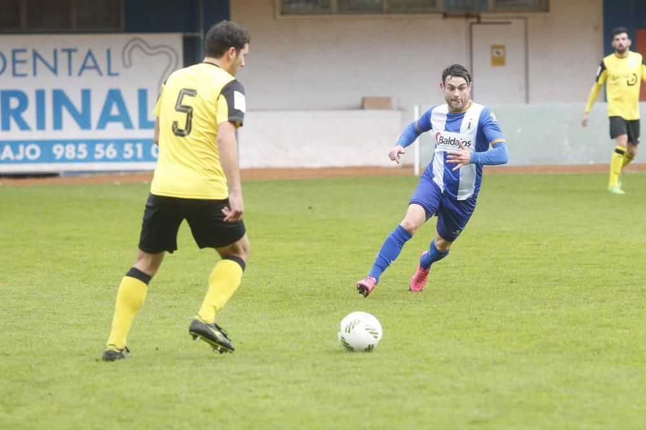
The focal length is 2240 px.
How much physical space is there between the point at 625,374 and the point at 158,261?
270 cm

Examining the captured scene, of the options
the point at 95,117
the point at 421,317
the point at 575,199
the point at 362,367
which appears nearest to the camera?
the point at 362,367

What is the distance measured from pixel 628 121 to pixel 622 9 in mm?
17867

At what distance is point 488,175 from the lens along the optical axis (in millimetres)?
40875

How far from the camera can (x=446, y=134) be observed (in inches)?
640

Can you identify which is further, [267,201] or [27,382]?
[267,201]

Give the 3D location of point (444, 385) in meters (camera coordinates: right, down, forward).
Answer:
(0.55, 0.78, 10.17)

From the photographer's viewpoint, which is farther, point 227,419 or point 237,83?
point 237,83

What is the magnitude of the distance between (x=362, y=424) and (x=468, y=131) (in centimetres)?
734

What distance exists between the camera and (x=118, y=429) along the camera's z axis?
29.5 feet

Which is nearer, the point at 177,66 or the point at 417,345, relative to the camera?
the point at 417,345

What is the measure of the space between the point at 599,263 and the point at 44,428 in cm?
1024

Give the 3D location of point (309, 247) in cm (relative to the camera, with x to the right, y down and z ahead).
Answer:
(-13, 32, 2172)

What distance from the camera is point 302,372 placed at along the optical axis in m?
10.9

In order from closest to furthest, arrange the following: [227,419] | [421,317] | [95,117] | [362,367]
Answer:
[227,419] < [362,367] < [421,317] < [95,117]

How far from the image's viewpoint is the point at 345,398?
32.0 ft

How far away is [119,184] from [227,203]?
92.5ft

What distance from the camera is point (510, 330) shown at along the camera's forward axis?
12930 mm

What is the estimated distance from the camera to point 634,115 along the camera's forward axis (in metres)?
31.6

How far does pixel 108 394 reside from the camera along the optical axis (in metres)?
10.1

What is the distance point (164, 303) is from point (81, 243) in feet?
24.7

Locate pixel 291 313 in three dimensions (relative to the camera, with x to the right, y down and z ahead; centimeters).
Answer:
(-20, 64, 1446)

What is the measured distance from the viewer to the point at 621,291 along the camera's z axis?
619 inches
